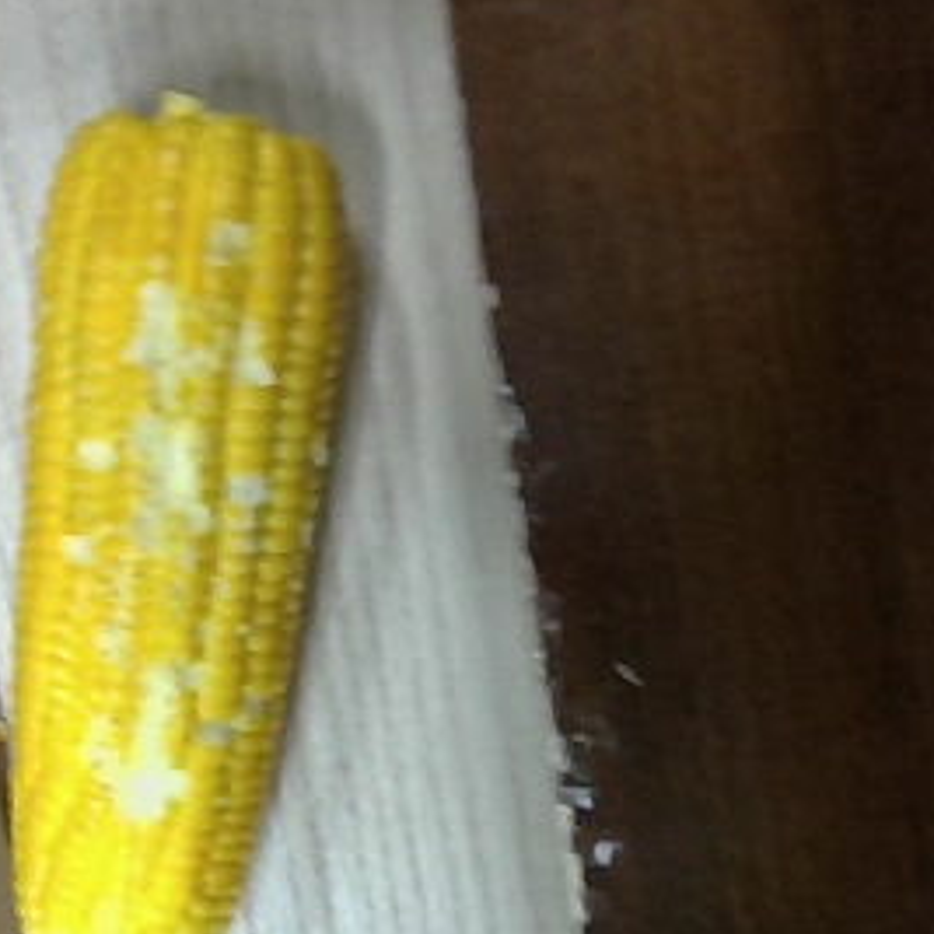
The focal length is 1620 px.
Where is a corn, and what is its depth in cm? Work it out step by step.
Pixel: (197, 246)
Edges: (21, 592), (297, 610)
Size in pixels = sqrt((297 - 21)^2 + (610 - 592)^2) = 277 px
Real size ≈ 4.6 cm
Distance = focal length * real size / size in pixels = 1620 * 4.6 / 277 = 26.9 cm
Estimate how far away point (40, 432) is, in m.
0.266
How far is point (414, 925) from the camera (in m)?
0.323
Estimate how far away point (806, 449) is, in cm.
21.7
